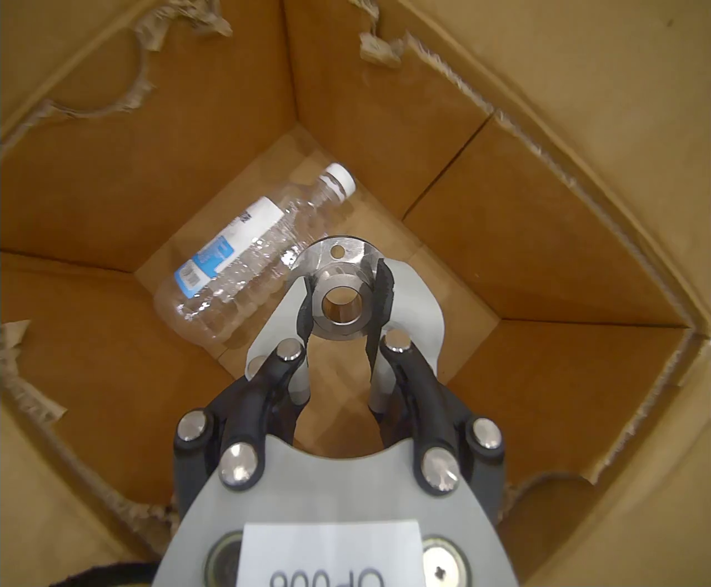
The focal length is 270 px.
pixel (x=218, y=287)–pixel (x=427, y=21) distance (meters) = 0.197
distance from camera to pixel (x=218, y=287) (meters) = 0.198
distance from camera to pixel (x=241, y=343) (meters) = 0.248
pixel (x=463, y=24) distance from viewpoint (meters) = 0.103
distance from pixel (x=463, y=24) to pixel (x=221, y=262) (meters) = 0.191
